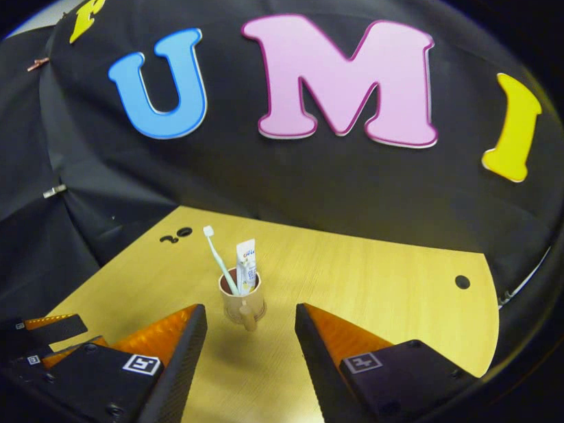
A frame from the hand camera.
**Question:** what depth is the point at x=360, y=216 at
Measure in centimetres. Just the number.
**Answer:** 54.5

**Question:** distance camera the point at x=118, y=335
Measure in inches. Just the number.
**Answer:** 13.4

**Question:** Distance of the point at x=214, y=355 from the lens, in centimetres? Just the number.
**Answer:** 31.7

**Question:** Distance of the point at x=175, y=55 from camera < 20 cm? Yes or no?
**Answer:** no

